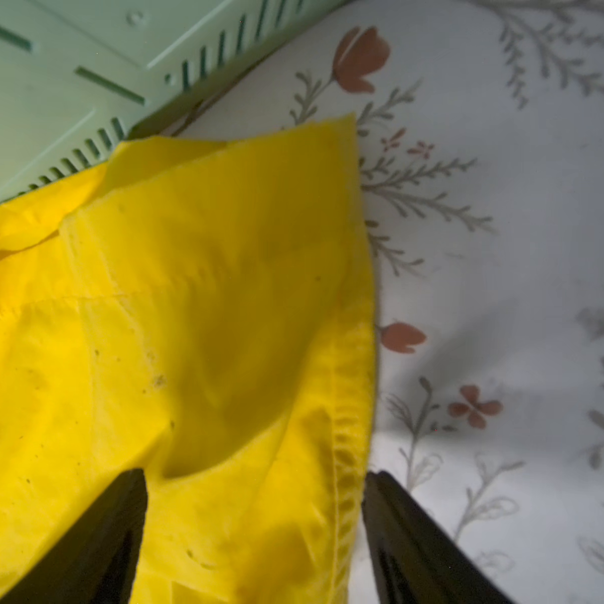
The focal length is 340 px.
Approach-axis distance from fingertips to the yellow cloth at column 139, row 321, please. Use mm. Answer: Approximately 15 mm.
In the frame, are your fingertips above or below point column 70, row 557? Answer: In the frame, the fingertips are above point column 70, row 557.
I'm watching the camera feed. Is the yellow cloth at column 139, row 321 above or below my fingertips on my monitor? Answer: In the picture, the yellow cloth at column 139, row 321 is above the fingertips.
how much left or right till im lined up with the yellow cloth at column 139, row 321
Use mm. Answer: Close to 32 mm left.
